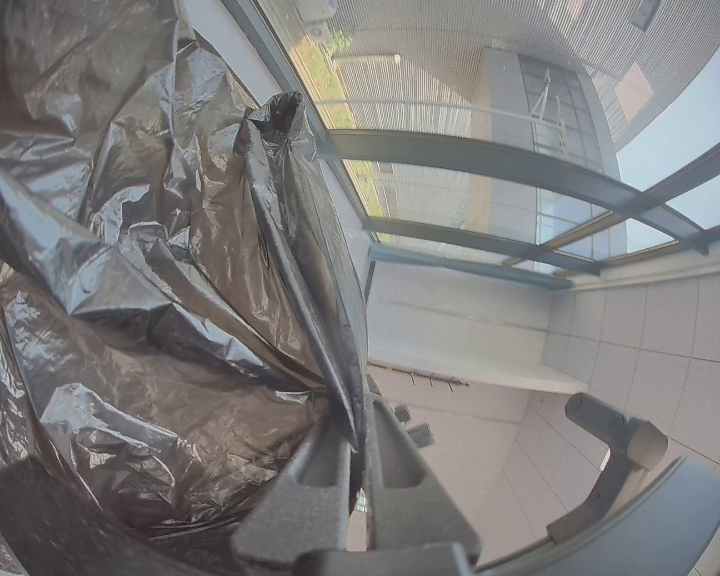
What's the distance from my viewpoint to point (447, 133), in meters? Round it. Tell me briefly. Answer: About 1.0 metres from the camera.
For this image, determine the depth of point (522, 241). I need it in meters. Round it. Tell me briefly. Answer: Point (522, 241) sits about 2.2 metres away.
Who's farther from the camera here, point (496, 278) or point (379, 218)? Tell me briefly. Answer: point (496, 278)
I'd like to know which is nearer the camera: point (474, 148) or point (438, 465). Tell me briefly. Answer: Pretty sure it's point (474, 148).
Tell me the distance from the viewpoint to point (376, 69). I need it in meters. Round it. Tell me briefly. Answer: About 0.7 metres from the camera.
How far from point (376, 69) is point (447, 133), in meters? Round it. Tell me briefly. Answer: approx 0.5 metres
